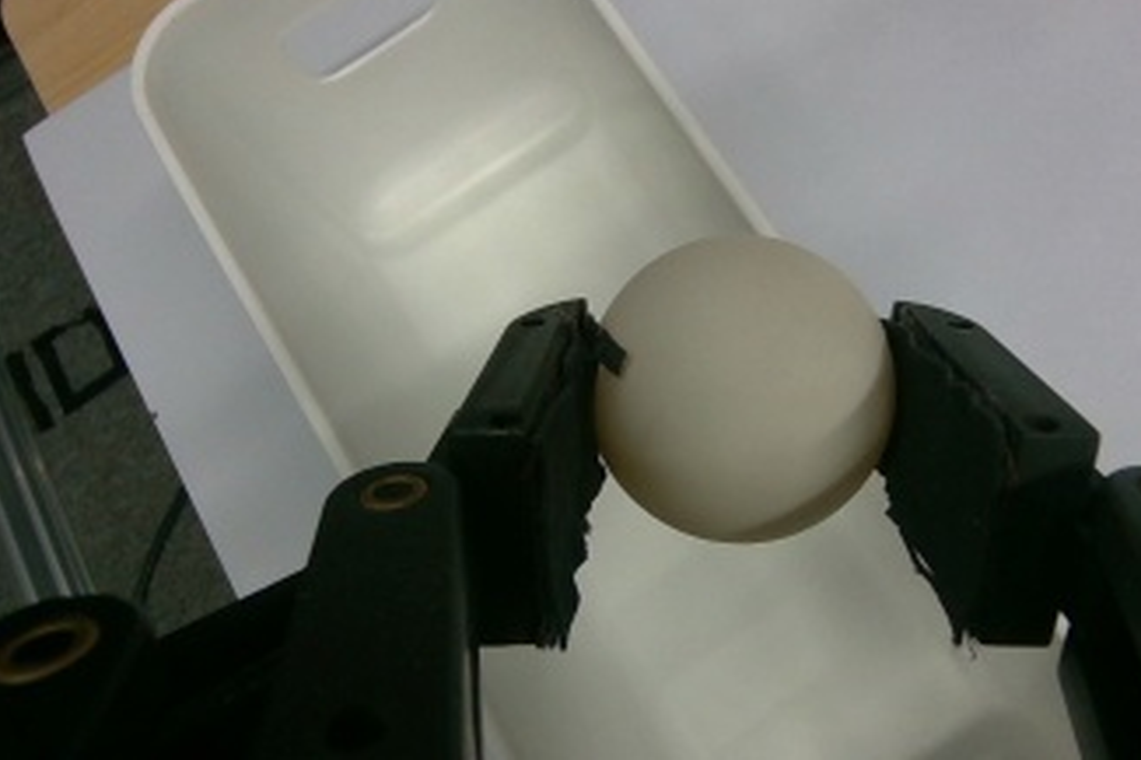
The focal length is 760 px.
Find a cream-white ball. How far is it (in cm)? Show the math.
Pixel: (743, 390)
Edges: (745, 236), (745, 541)
Size in the image = 541 − 236 = 305 px
True size ≈ 4.1 cm
Depth = focal length × true size / size in the image = 760 × 4.1 / 305 = 10.2 cm
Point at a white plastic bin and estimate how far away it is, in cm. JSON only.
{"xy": [435, 183], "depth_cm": 25.4}
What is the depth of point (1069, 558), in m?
0.07
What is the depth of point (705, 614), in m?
0.22
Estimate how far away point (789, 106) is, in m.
0.25
